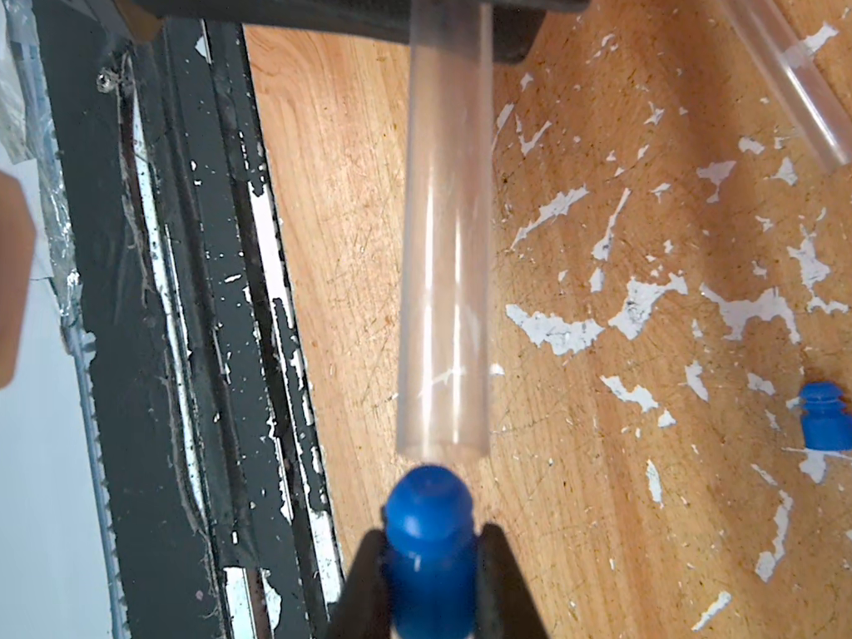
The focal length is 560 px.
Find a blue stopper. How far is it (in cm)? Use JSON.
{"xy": [432, 502], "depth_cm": 8.1}
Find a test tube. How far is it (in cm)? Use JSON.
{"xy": [781, 55], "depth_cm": 20.8}
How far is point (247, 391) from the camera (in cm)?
26.7
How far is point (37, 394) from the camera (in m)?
0.29
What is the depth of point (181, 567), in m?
0.27
